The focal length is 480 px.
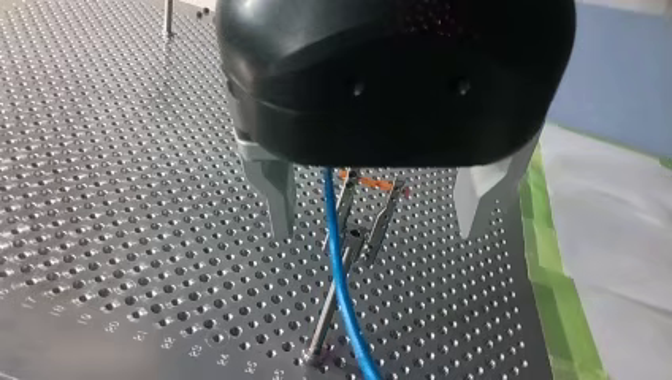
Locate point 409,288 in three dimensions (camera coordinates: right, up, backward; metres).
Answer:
(0.062, -0.076, -0.435)

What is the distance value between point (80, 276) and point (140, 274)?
4.1cm

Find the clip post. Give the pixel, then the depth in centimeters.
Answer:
[357,238], 28.1 centimeters

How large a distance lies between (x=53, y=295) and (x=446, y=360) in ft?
0.97

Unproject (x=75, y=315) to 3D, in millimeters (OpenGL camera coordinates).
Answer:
(-184, -77, -335)

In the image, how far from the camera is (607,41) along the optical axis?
110.9 cm

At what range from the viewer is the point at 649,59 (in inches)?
42.53

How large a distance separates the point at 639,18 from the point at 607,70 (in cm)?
18.0

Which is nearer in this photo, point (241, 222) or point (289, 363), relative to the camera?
point (289, 363)

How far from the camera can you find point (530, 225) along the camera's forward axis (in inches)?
22.41

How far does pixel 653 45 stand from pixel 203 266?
1.16m

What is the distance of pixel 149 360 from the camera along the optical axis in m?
0.32

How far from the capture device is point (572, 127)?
3.131 ft

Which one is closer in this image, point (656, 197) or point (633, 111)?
point (656, 197)

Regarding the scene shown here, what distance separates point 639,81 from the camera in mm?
1046

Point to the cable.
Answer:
[336,262]

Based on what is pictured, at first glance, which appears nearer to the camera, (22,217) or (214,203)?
(22,217)

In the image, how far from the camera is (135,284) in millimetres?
367

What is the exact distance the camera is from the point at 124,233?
0.41 meters
